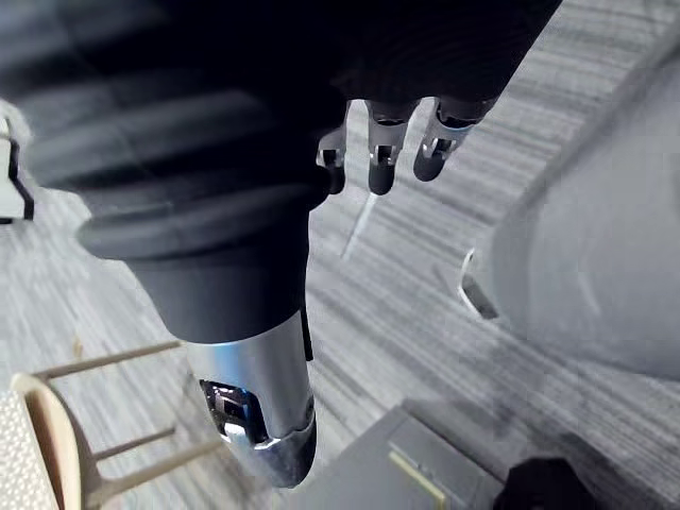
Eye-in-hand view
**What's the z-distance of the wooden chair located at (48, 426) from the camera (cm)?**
55.3 cm.

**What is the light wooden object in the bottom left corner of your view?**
A chair

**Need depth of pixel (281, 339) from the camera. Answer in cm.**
6.2 cm.

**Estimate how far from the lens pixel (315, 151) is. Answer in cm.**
5.9 cm.

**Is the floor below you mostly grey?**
Yes, the floor is mostly grey with a streaky pattern.

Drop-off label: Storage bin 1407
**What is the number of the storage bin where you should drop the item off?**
1407

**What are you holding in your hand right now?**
Nothing visible

